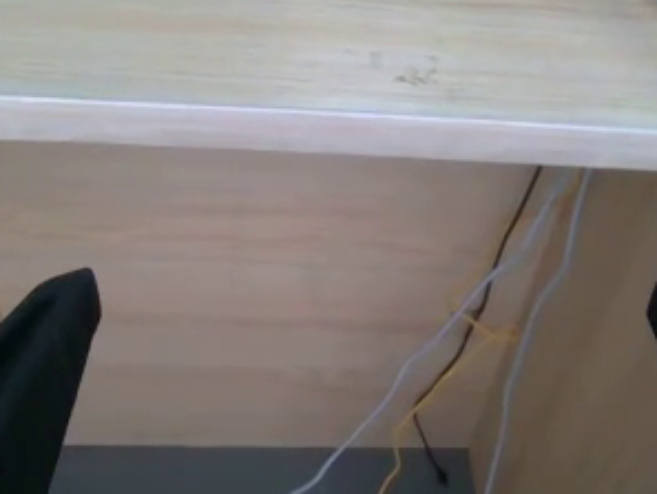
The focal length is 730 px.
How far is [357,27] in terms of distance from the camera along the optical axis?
13.43 inches

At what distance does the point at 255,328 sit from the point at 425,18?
2.456 feet

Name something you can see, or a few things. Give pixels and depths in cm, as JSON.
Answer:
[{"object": "table", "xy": [63, 21], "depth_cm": 31.9}]

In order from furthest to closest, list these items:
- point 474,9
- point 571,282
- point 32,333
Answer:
point 571,282 > point 474,9 > point 32,333

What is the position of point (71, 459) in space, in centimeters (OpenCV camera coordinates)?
(-43.7, 36.3, 120.4)

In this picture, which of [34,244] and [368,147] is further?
[34,244]

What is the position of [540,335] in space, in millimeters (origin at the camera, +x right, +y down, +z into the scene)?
(283, 121, 968)

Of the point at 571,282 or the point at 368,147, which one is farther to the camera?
the point at 571,282

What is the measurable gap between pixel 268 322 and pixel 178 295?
0.14m

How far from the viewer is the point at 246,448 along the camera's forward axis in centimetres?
122.6

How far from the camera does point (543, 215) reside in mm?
930

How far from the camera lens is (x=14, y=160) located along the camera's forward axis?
0.86 metres

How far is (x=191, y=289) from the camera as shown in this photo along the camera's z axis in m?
1.00

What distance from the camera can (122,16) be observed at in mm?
326

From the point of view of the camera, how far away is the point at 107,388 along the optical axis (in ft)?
3.71

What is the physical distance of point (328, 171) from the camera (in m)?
0.89

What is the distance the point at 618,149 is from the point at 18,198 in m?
0.77

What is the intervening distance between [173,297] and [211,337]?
9.5 centimetres
